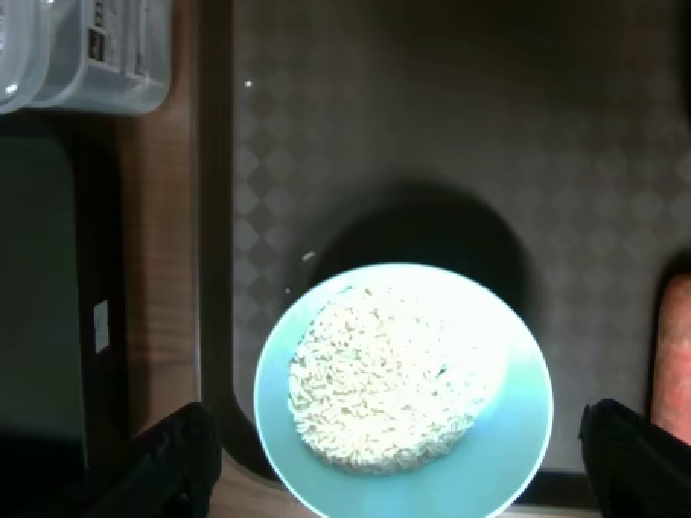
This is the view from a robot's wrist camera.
<question>Approach-axis distance from fingertips to the small light-blue bowl at (461, 489), please. Tell me briefly.</question>
<answer>About 7.9 cm, forward only.</answer>
<question>Find the left/right offset of the small light-blue bowl at (461, 489) relative to the tips of the gripper. Tell me briefly.</question>
<answer>For the small light-blue bowl at (461, 489): 3.0 cm to the right.</answer>
<question>In the wrist cam view, is the small light-blue bowl at (461, 489) up or down from where the gripper points, and by how much? Tell me briefly.</question>
<answer>11.6 cm down relative to the gripper axis.</answer>
